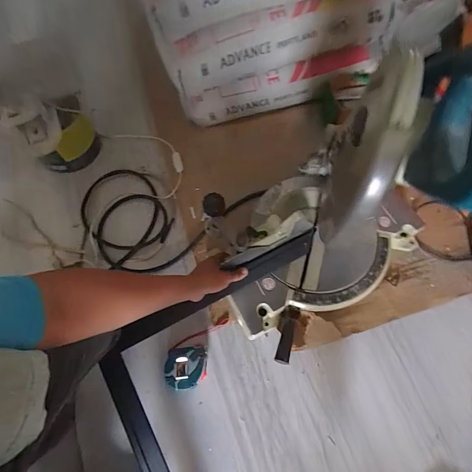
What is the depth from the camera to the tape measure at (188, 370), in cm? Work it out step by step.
Edge pixels: (185, 346), (185, 390)
True span across the line of sight ≈ 8.8 cm
Span in pixels = 390 - 346 = 44 px
Focal length ≈ 300 px
Distance = focal length * true span / span in pixels = 300 * 8.8 / 44 = 60.0 cm
